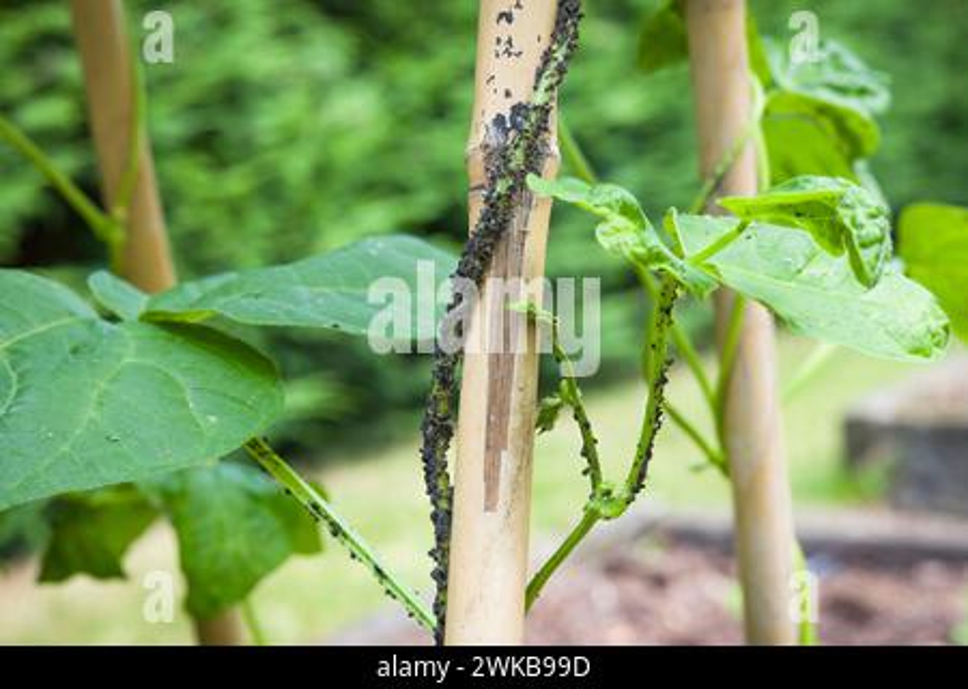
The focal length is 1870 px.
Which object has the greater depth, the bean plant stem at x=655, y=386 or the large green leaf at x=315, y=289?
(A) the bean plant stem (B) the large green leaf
(B)
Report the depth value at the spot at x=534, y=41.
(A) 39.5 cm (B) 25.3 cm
(A)
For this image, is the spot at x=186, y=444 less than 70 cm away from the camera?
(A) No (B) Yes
(B)
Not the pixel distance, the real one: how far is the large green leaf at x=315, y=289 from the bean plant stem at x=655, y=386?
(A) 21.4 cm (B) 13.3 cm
(B)
